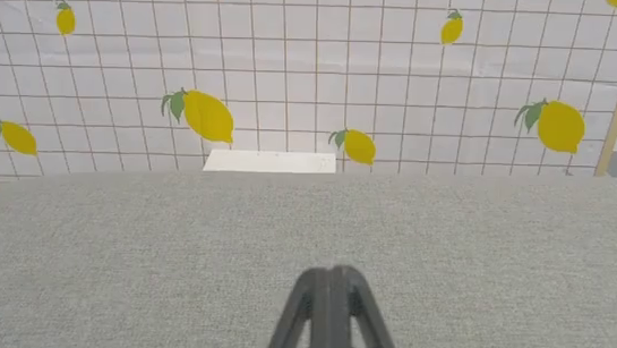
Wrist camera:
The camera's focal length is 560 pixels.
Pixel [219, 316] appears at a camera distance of 28.4 cm.
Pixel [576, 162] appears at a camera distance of 96.7 cm.
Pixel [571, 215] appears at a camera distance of 37.8 cm.
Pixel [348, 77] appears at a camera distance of 91.7 cm.
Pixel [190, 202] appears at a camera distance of 40.3 cm.
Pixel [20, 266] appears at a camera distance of 33.7 cm.
